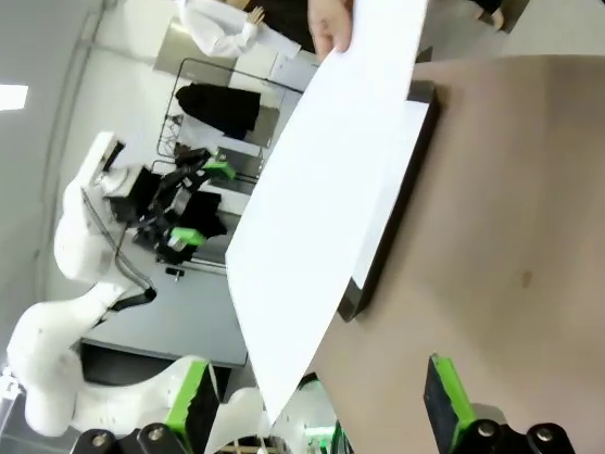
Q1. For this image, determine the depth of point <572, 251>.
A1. Maybe 0.29 m.

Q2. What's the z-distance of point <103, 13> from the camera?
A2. I'd estimate 3.52 m.

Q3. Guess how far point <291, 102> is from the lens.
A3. The depth is 4.43 m.

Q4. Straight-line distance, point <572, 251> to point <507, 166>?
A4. That's roughly 0.13 m.

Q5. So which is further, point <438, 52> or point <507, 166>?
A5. Point <438, 52> is deeper.

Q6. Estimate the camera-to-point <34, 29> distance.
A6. I'd estimate 2.25 m.

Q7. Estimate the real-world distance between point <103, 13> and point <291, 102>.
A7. It comes to 2.46 m.

